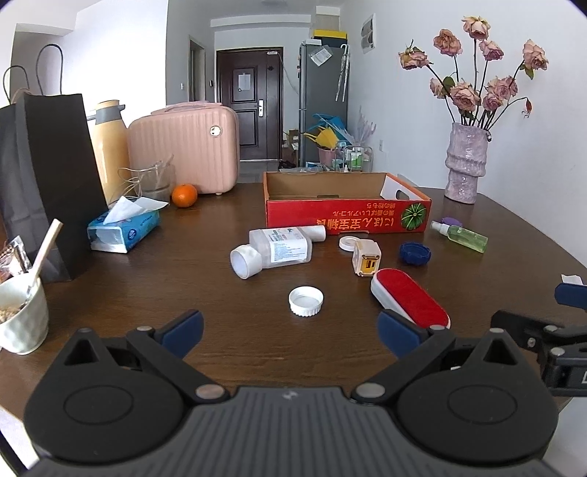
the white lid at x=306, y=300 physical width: 4.0 centimeters
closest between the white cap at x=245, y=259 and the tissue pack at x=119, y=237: the white cap
